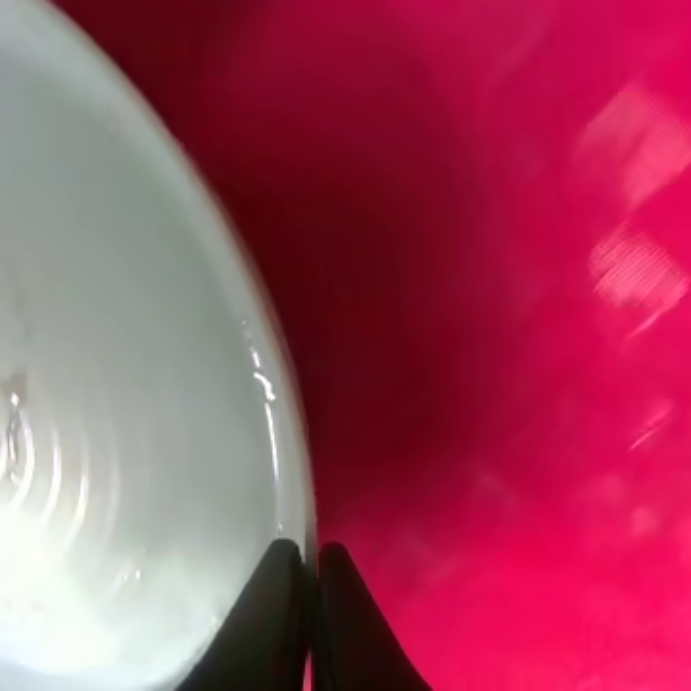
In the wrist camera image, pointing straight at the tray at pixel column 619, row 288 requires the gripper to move up.
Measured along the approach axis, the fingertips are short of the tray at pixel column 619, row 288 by 0.8 cm.
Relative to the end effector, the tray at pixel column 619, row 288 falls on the right.
